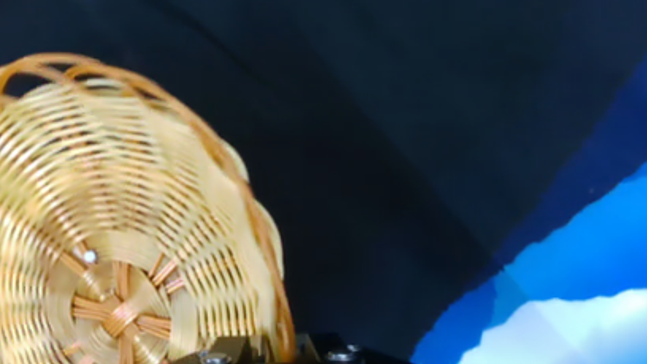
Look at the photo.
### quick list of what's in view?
A woven basket, a dark surface with blue and white areas, and bits of the gripper at the bottom edge.

### If you measured from the camera, how much farther would pixel [492, 29] be than pixel [211, 235]?
Depth difference is 1.5 inches.

### distance from the point @ [80, 273] to pixel [378, 49]?
I'd say 5.7 inches.

### If I'm looking through this camera, how far away is the point @ [80, 273]?
It's 10.1 inches away.

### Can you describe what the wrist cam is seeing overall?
A round, light tan woven basket with a darker looped rim sits on the left, partly cut off by the frame. Behind it is a mostly black, slightly blurry surface that turns to blue and white patches at the lower right. Dark gripper parts poke in along the bottom edge.

### Pixel [72, 13] and pixel [560, 228]: which of them is farther from the lens?
pixel [72, 13]

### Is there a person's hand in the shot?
No, there's no hand visible.

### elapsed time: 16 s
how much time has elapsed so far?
16 s

